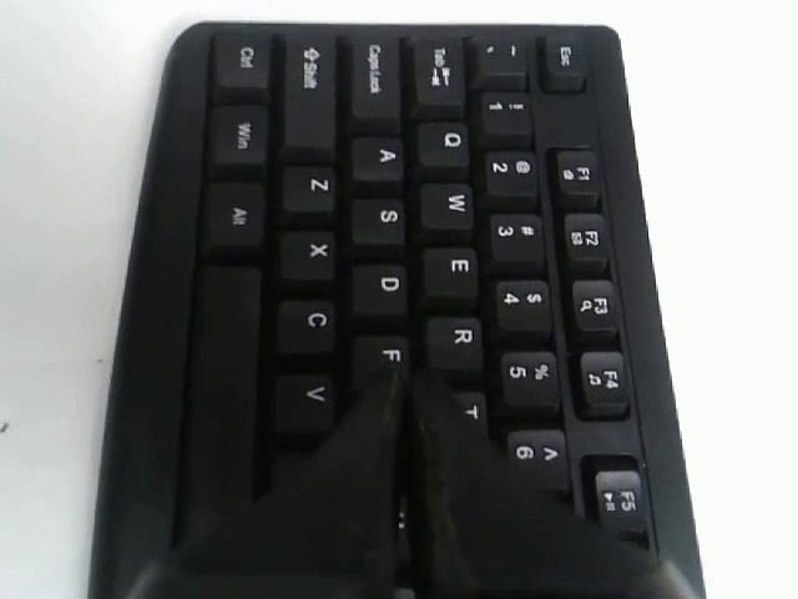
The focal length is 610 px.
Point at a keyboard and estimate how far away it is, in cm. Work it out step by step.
Location: (408, 199)
Edge pixels: (122, 311), (657, 303)
Span in the image = sqrt((657 - 122)^2 + (311 - 303)^2) = 535 px
True span: about 14.2 cm
Depth = focal length * true span / span in the image = 610 * 14.2 / 535 = 16.2 cm
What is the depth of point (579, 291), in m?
0.163
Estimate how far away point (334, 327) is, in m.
0.157
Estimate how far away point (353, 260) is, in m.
0.164
